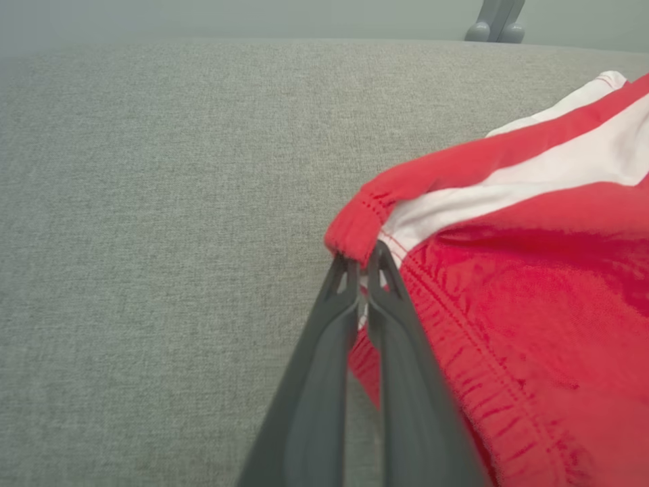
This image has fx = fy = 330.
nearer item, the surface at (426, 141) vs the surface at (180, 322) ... The surface at (180, 322).
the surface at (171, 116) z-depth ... 0.221 m.
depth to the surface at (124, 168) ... 0.200 m.
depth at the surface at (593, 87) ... 0.224 m.
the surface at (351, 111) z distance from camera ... 0.223 m.
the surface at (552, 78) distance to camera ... 0.250 m.
